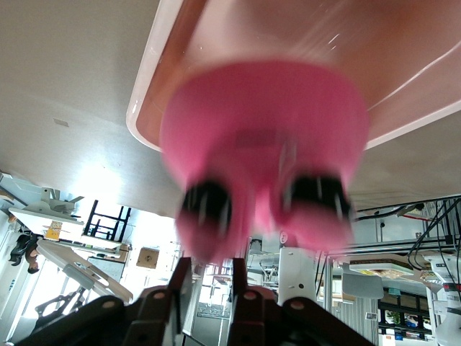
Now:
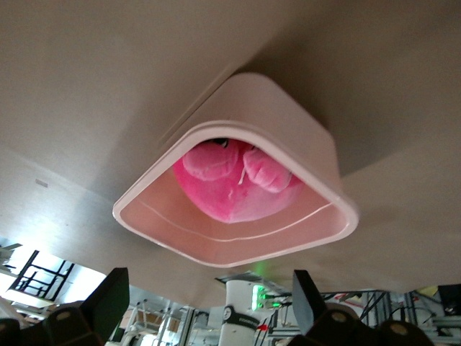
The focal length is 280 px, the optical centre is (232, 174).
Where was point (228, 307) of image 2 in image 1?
[284, 231]
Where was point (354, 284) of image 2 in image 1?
[433, 190]
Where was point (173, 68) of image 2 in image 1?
out of view
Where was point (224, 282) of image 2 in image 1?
hidden
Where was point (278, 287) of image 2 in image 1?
hidden
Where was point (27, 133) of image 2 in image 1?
[18, 57]
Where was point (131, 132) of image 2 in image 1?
[131, 21]
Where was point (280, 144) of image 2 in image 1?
out of view
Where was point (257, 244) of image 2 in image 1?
hidden
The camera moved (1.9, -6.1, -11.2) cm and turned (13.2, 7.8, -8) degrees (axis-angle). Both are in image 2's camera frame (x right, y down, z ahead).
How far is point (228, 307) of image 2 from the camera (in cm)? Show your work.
Same point in image 1: (284, 231)
Lens distortion: small
Corrected for the turn = (284, 231) rotated by (-13.2, -7.8, 8) degrees = (234, 306)
Disparity in x = 234 − 228 = 6 px, too small to triangulate
Estimated depth ≈ 99.2 cm
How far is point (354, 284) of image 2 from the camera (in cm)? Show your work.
Same point in image 1: (433, 190)
Lens distortion: small
Corrected for the turn = (433, 190) rotated by (-13.2, -7.8, 8) degrees = (380, 277)
Disparity in x = 380 − 354 = 26 px
Pixels from centre = 380 − 232 = 148 px
Depth = (focal length × move right − pixels from centre × move ahead) / disparity = (280 × 1.9 − 148 × (-11.2)) / 26 = (532 − (-1657.6)) / 26 = 2189.6 / 26 = 84.2 cm
